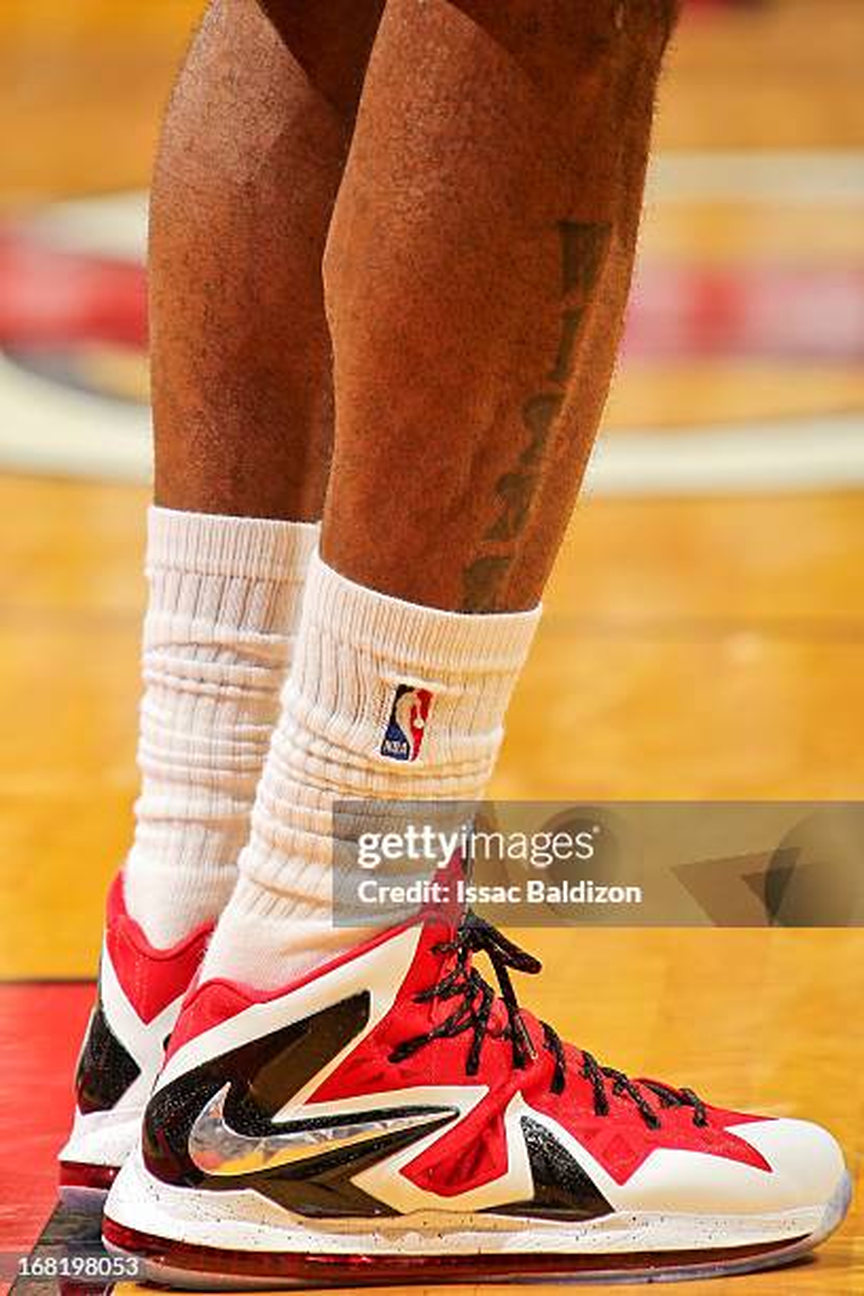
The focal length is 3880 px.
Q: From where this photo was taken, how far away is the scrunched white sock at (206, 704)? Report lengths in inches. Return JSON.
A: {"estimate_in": 73.7}
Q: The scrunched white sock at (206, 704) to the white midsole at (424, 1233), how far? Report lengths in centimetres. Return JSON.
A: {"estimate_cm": 28.4}
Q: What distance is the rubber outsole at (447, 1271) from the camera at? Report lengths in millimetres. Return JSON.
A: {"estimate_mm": 1761}
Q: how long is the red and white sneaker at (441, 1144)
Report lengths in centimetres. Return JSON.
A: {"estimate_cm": 31.8}
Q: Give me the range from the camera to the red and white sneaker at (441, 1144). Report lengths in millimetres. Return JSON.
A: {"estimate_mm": 1755}
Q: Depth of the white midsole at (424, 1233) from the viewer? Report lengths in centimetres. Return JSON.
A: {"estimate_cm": 175.7}
